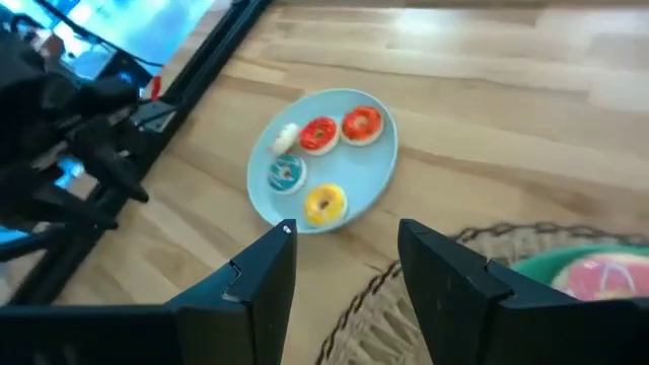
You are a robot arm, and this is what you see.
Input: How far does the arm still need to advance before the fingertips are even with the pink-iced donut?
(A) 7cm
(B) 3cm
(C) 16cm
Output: (A)
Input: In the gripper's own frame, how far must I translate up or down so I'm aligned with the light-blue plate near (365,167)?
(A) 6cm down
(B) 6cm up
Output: (A)
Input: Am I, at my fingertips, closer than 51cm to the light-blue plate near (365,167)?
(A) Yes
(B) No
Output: (A)
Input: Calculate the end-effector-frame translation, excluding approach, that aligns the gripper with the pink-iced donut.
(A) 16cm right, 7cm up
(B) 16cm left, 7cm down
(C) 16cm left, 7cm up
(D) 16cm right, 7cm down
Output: (D)
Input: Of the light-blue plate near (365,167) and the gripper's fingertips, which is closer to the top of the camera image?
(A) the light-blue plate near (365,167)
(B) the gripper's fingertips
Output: (A)
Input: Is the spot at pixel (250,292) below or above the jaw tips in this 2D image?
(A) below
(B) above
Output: (A)
